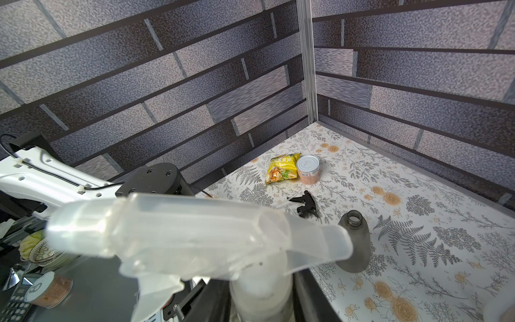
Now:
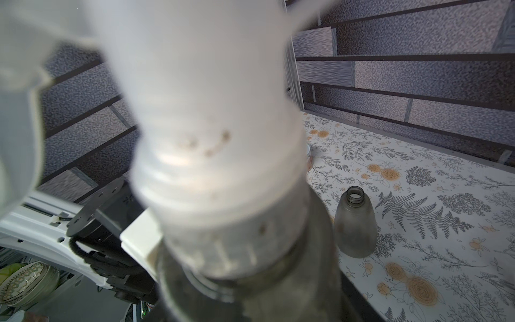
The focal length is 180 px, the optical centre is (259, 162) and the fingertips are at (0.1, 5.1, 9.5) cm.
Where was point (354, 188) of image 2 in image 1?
[354, 211]
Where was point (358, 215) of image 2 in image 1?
[355, 236]
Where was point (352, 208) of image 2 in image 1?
[350, 229]
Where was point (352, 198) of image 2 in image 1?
[351, 221]
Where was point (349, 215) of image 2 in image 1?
[347, 235]
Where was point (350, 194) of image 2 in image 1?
[350, 217]
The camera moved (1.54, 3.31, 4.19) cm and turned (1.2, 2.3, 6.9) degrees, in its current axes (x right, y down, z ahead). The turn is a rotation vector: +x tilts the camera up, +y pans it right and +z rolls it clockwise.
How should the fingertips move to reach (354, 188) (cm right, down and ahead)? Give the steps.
Same point in image 1: (354, 211)
Lens distortion: small, but non-square pixels can throw off triangulation
Estimated depth ≈ 30.7 cm
Right of the camera ≈ 16.1 cm
Down from the camera ≈ 4.1 cm
Offset = (right, down, depth) − fingertips = (16.1, 4.1, 30.7) − (0.1, 5.1, 9.5) = (16.0, -1.0, 21.2) cm
If I closed now, would that point be between the fingertips? no
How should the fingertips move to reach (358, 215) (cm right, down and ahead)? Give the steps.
Same point in image 1: (355, 236)
Lens distortion: small, but non-square pixels can throw off triangulation
Estimated depth ≈ 30.4 cm
Right of the camera ≈ 16.6 cm
Down from the camera ≈ 8.3 cm
Offset = (right, down, depth) − fingertips = (16.6, 8.3, 30.4) − (0.1, 5.1, 9.5) = (16.5, 3.2, 20.9) cm
If I closed now, would that point be between the fingertips? no
